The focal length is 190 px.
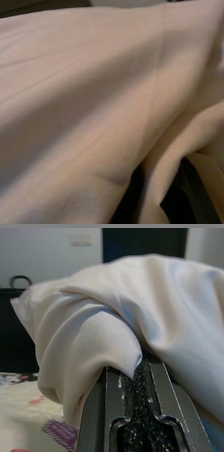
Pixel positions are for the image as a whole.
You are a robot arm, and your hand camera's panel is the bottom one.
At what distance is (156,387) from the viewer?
0.067 meters

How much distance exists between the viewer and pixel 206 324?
9.0 centimetres

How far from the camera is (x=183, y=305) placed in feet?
0.303

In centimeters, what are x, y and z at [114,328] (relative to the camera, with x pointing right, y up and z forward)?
(0.1, 0.5, 8.4)

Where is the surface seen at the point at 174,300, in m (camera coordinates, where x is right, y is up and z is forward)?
(0.031, 0.020, 0.094)

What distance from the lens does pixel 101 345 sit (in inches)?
3.23

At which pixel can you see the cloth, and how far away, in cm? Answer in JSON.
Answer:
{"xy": [101, 335], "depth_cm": 8.4}

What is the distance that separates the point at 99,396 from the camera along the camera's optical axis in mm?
68

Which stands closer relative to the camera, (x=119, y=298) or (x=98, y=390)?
(x=98, y=390)

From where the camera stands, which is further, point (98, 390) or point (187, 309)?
point (187, 309)

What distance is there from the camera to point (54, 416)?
2.319 ft

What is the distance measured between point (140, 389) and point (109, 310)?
0.043 m

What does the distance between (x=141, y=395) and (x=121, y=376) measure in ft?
0.038

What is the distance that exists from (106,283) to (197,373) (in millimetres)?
68

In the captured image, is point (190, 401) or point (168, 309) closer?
point (190, 401)

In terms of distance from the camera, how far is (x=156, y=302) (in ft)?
0.321

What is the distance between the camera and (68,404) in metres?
0.101

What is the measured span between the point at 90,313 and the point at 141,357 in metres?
0.033
